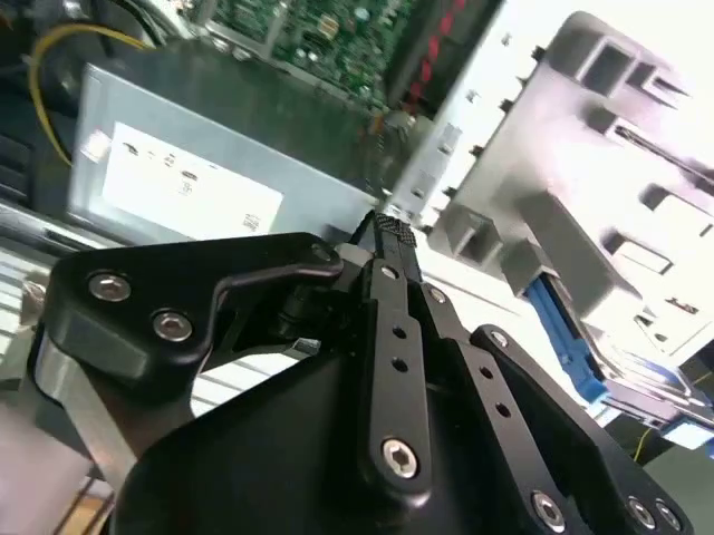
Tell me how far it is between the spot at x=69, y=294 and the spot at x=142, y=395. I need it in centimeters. 1.9 centimeters
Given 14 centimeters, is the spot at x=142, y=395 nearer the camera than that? yes
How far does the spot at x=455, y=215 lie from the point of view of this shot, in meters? 0.374 meters
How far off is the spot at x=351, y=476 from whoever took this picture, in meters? 0.063 meters
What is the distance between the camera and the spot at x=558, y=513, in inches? 2.6 inches
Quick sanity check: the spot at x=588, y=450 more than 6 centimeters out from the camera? yes
